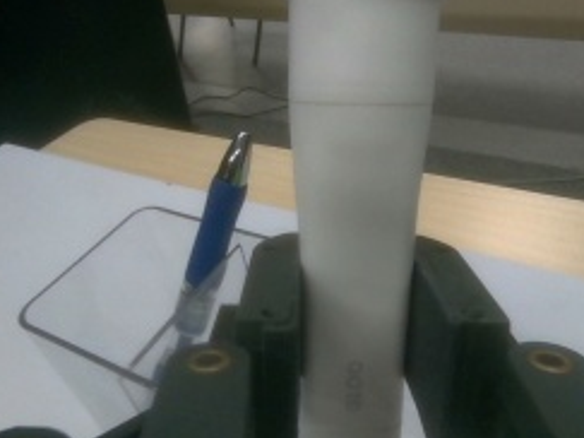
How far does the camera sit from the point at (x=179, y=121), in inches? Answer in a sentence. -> In this image, the depth of the point at (x=179, y=121) is roughly 56.3 in.
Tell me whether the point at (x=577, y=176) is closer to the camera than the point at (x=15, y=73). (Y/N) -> N.
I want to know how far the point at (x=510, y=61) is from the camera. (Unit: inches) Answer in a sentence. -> In camera coordinates, the point at (x=510, y=61) has a depth of 83.2 in.
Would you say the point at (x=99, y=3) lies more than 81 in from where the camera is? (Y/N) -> N.
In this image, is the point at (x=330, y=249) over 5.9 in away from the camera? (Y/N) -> N.
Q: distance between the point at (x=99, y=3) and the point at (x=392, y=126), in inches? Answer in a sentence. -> The Euclidean distance from the point at (x=99, y=3) to the point at (x=392, y=126) measures 49.7 in.
